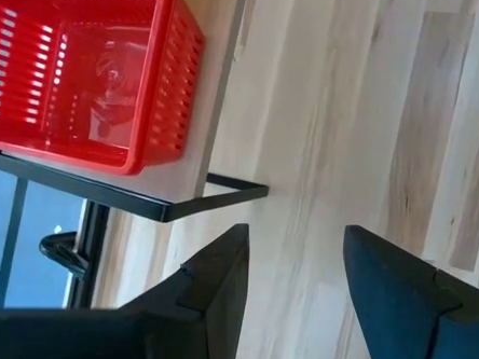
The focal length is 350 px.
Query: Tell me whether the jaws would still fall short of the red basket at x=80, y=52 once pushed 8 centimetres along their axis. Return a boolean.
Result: true
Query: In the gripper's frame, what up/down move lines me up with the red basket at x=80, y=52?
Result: up 5.8 centimetres
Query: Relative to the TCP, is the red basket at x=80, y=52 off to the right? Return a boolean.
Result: false
